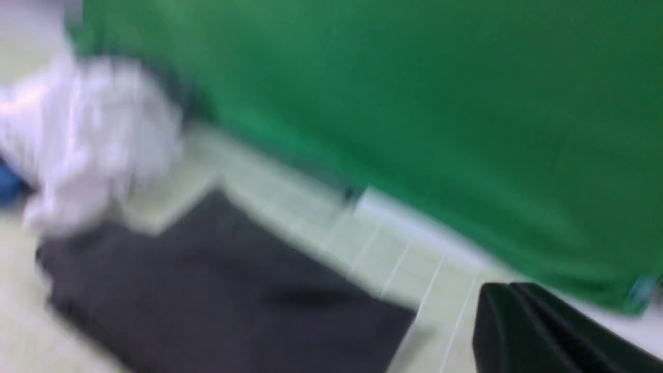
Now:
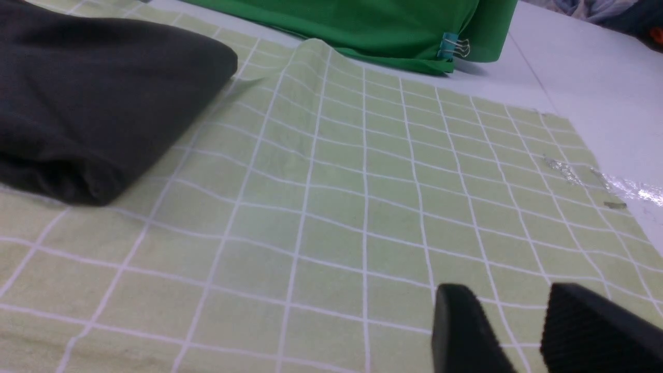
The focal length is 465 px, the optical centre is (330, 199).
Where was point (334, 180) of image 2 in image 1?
out of view
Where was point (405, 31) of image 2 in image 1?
[592, 271]
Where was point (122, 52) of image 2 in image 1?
[329, 318]
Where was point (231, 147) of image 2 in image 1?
out of view
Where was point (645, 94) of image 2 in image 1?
out of view
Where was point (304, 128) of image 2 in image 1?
out of view
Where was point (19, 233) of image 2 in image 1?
out of view
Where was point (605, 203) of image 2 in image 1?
out of view
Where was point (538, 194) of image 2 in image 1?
out of view
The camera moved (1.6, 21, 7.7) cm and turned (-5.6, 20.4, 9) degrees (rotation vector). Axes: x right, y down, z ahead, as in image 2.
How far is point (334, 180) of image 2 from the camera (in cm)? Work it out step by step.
Match in image 1: out of view, so can't triangulate
Depth by eye: about 38.3 cm
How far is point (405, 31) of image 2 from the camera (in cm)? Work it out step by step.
Match in image 1: (592, 271)
Lens distortion: small
With the camera's turn undone = (592, 271) rotated by (5.6, -20.4, -9) degrees = (407, 194)
Shift in y = 194 - 31 = 163 px
Pixels from centre = 194 - 199 = -5 px
Depth = (focal length * move down - pixels from centre * move ahead) / shift = (465 * 21 - (-5) * 7.7) / 163 = (9765 - (-38.5)) / 163 = 9803.5 / 163 = 60.1 cm
